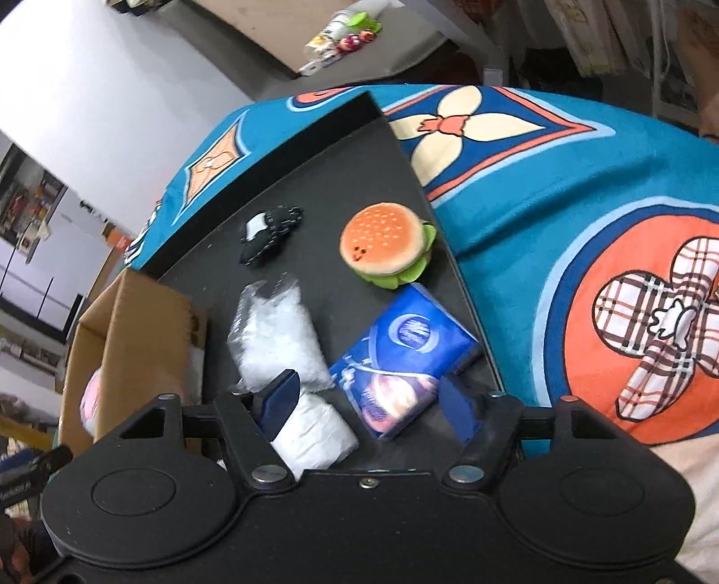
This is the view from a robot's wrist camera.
pixel x=117, y=175 further from lens than pixel x=139, y=255
(yes/no) Answer: yes
Kindly provide the distance between pixel x=117, y=175 and pixel x=393, y=246. Answer: From pixel x=117, y=175 to pixel x=393, y=246 it is 159.1 centimetres.
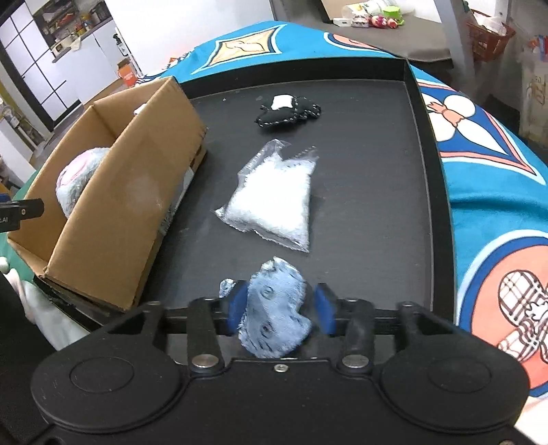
pixel x=99, y=193 further from lens than pixel x=184, y=115
(yes/no) Answer: no
Kindly provide the distance between pixel x=450, y=129 and pixel x=397, y=46. Answer: From pixel x=450, y=129 to pixel x=397, y=46 it is 31.1 centimetres.
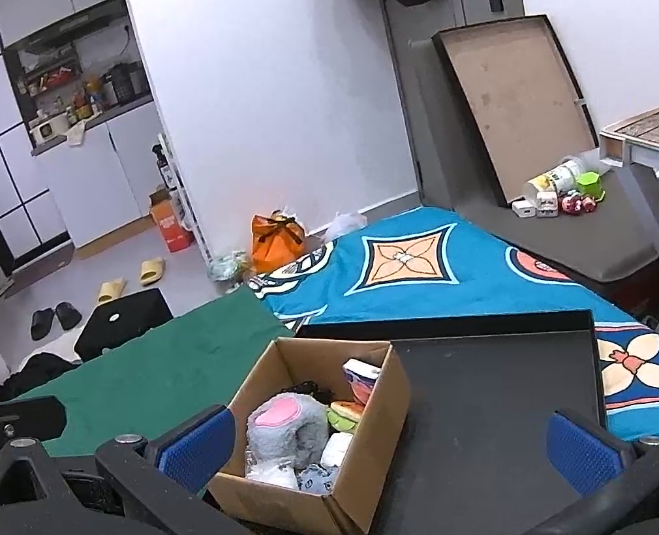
pixel x=91, y=17 further from lens than pixel x=169, y=177
(yes/no) Answer: yes
Kindly provide the distance between pixel x=170, y=327 and pixel x=280, y=106. Answer: From pixel x=170, y=327 to pixel x=280, y=106 it is 111.9 centimetres.
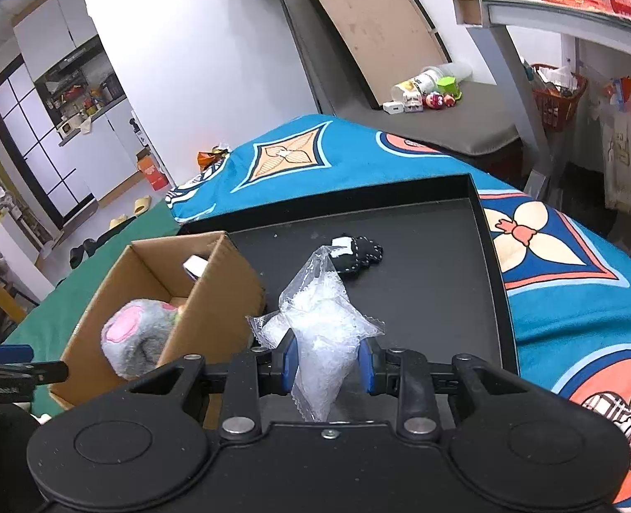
pixel x=105, y=101 further from lens than pixel x=114, y=231
(yes/no) Answer: yes
Kindly provide the distance between pixel x=114, y=231 and pixel x=89, y=228. Answer: From pixel x=114, y=231 to pixel x=89, y=228 it is 132.5 centimetres.
